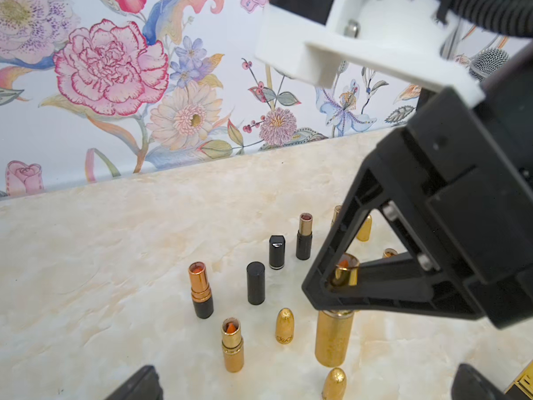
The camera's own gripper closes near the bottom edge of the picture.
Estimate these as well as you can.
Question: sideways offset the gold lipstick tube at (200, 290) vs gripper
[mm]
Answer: 108 millimetres to the left, roughly.

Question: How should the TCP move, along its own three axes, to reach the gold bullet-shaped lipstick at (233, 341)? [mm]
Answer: The fingertips will meet the gold bullet-shaped lipstick at (233, 341) after a gripper-frame move of 64 millimetres to the left, 122 millimetres down and 122 millimetres forward.

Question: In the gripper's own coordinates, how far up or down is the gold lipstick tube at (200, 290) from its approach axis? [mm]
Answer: The gripper's vertical error to the gold lipstick tube at (200, 290), expressed in its own frame, is 113 millimetres down.

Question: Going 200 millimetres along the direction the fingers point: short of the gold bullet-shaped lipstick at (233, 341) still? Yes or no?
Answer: No

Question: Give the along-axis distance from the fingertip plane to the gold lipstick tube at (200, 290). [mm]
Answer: The gold lipstick tube at (200, 290): 174 millimetres.

